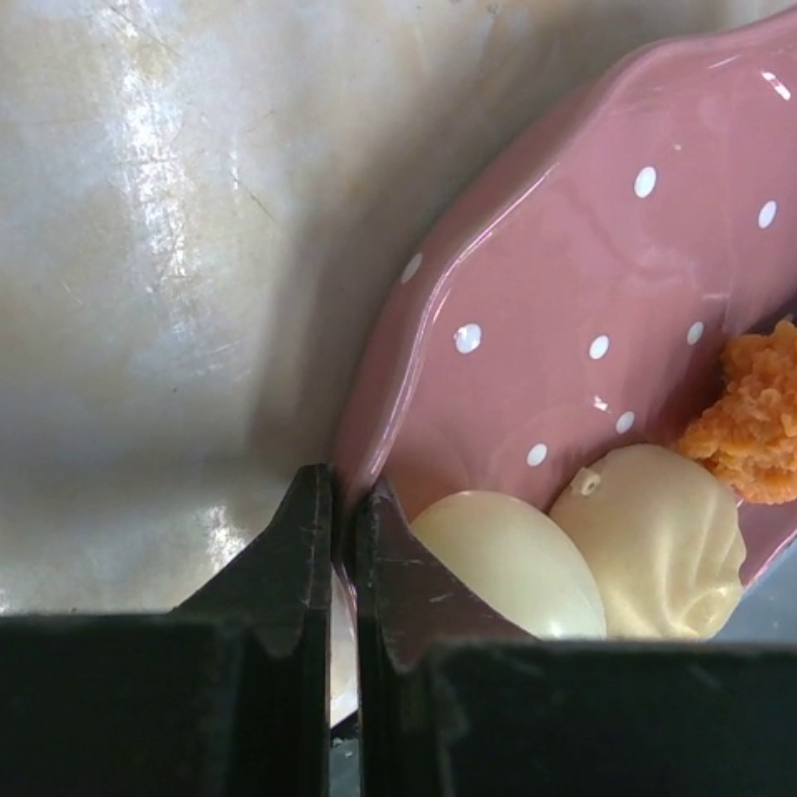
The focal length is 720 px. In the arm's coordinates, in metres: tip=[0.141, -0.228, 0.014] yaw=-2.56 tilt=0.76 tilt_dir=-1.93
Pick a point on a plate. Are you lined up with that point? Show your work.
Plate: pixel (704, 206)
Spot straight below the gripper: (321, 476)
Gap right in the picture ≈ 0.097 m
Gap up in the picture ≈ 0.050 m
Picture right, in the arm's axes = (cos(yaw), sin(yaw)) = (cos(-2.56), sin(-2.56)) = (-0.836, -0.549)
Picture up, in the arm's axes = (-sin(yaw), cos(yaw)) = (0.549, -0.836)
Move = gap right × picture right + gap up × picture up = 0.097 × (-0.836, -0.549) + 0.050 × (0.549, -0.836) = (-0.054, -0.095) m
Goal = tip + move = (0.141, -0.228) + (-0.054, -0.095) = (0.087, -0.323) m
Length of the move = √((-0.054)² + (-0.095)²) = 0.109 m
Lined up (within 0.02 m)? 0.109 ≥ 0.02, so no
